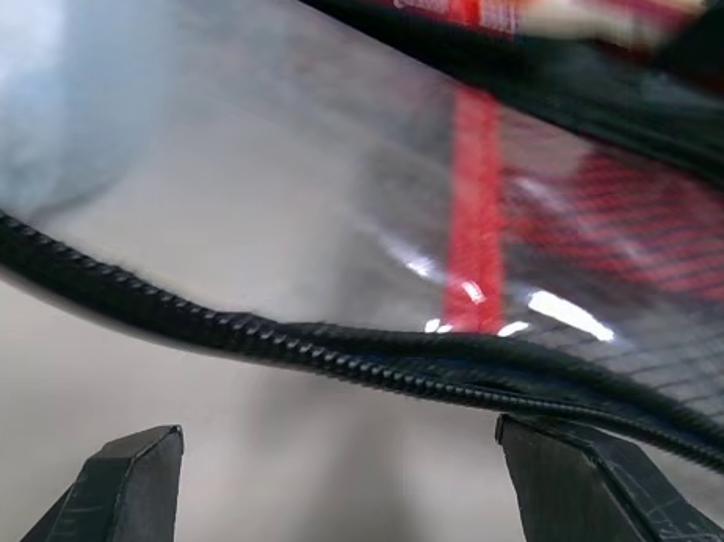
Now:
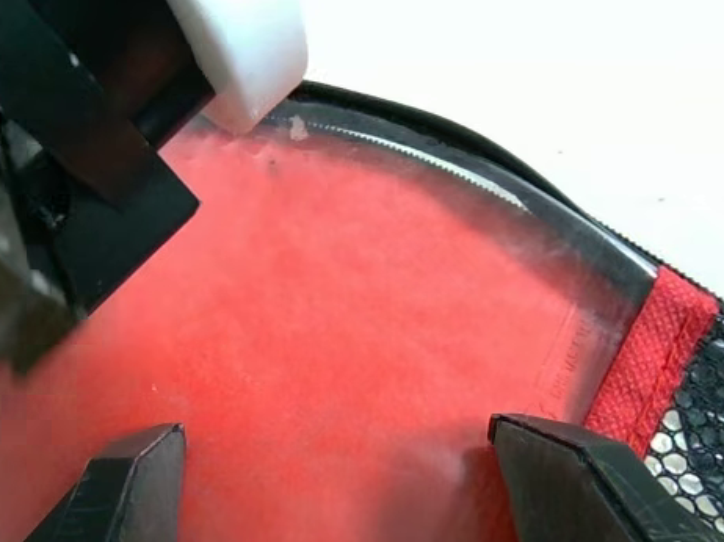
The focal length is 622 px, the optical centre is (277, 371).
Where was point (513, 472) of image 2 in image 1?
on the gripper
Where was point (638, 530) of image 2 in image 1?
on the gripper
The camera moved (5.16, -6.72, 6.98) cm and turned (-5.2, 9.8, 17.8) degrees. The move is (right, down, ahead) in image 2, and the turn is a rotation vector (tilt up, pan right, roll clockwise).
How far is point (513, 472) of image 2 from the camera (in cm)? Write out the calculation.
Same point in image 1: it moves with the camera, so can't triangulate
Estimated depth ≈ 9.3 cm
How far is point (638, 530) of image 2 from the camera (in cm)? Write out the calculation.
Same point in image 1: it moves with the camera, so can't triangulate
Estimated depth ≈ 6.5 cm
